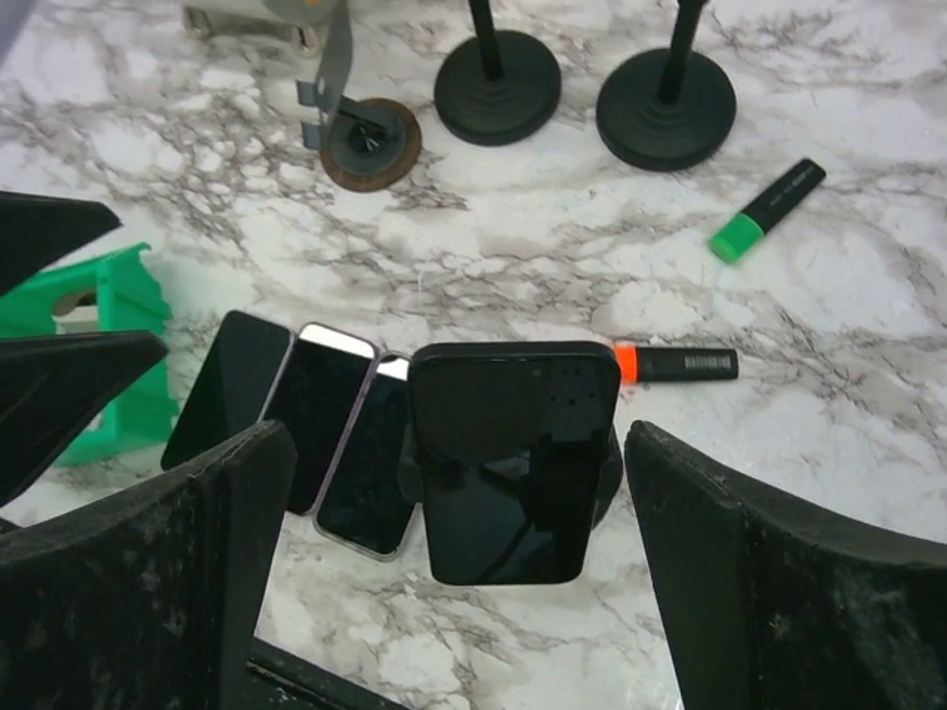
Input: In a selfie-style mirrored version of this photo, is the green marker at (780, 198) on the right side?
Output: No.
Input: Which way, right or left in the camera's view, would the green marker at (780, 198) move if kicked on the side turned away from the glossy black phone at (511, 417)?
Output: Left.
Input: Sorting objects by depth in ascending order, with depth measured from the camera, which comes first, the green marker at (780, 198) or the glossy black phone at (511, 417)?
Output: The glossy black phone.
